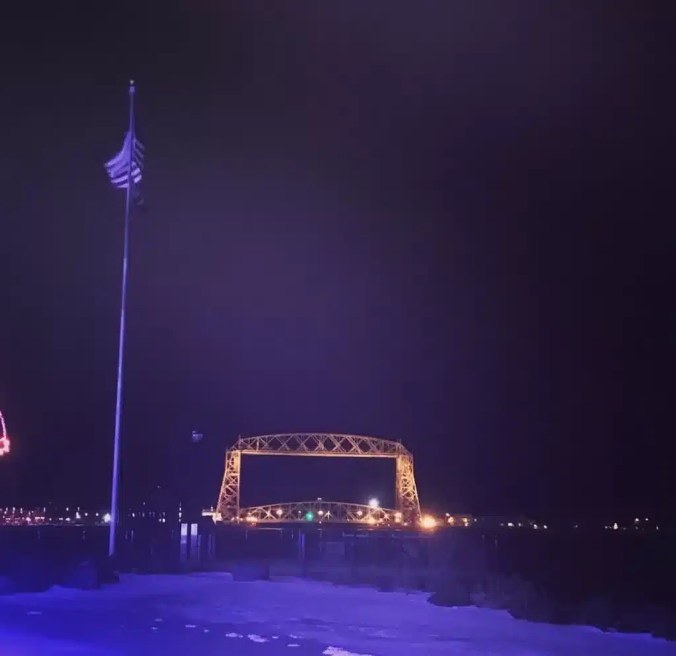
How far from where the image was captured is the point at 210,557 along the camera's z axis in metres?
32.0

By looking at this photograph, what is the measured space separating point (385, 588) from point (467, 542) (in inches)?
1056

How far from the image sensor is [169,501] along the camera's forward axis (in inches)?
2218

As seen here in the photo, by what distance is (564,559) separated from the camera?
48.9 metres

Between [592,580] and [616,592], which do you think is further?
[592,580]

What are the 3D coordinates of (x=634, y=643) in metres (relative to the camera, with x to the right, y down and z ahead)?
(4.94, 5.24, 14.70)

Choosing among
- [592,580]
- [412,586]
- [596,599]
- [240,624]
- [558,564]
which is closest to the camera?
[240,624]

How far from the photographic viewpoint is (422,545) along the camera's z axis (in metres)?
33.2

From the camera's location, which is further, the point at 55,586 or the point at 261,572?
the point at 261,572

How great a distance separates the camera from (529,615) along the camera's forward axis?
16984mm

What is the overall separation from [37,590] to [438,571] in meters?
11.5

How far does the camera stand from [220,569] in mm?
27922

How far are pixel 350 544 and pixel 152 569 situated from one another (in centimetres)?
906

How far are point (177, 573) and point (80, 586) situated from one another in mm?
6760

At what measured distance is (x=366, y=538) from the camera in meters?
34.0

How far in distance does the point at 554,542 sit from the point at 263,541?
22555 millimetres

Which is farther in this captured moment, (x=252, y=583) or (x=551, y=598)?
(x=252, y=583)

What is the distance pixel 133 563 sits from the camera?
86.8 ft

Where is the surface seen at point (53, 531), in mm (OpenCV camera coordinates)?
(-14032, 10039, 43562)

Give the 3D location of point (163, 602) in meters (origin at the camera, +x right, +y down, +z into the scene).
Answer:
(-3.53, 5.55, 17.84)

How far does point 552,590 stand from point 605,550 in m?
27.7

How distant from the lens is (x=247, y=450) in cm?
7550

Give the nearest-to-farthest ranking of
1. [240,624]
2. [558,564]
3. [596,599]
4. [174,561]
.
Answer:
[240,624] → [596,599] → [174,561] → [558,564]
